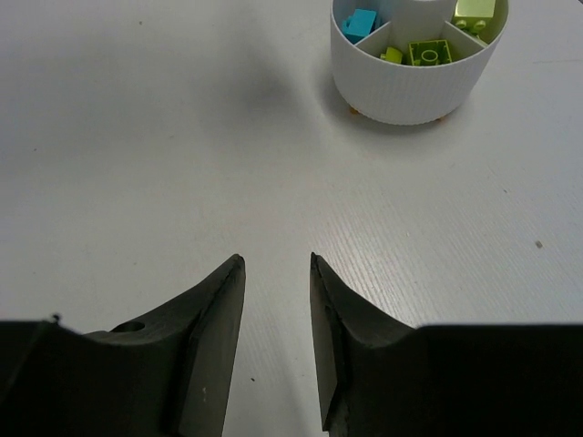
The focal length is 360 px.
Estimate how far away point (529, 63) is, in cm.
38.3
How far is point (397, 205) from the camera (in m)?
0.335
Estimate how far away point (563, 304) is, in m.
0.288
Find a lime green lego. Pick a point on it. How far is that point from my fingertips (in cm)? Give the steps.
Where the fingertips would meet: at (276, 263), depth ≈ 14.9 cm
Lime green lego: at (425, 54), depth ≈ 29.9 cm
Forward = object depth − fingertip depth = 29.9 − 14.9 = 15.0 cm
Right of the fingertips ≈ 12.0 cm
Down from the fingertips ≈ -16.0 cm
Distance = √(forward² + right² + down²) = √(15.0² + 12.0² + (-16.0)²) = 25.0 cm
